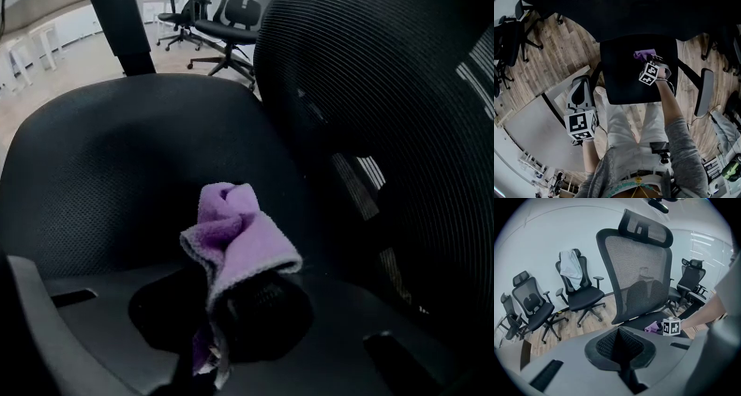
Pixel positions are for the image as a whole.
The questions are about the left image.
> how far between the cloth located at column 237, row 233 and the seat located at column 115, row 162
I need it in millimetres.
Roughly 119 millimetres in a straight line.
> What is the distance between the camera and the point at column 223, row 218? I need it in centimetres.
That's 10.6 centimetres.
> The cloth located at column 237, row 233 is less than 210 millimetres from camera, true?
Yep.
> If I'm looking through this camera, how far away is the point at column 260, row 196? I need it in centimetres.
The camera is 14.1 centimetres from the point at column 260, row 196.
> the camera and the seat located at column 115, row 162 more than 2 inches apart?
Yep.
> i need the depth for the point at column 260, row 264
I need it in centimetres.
7.6 centimetres, roughly.
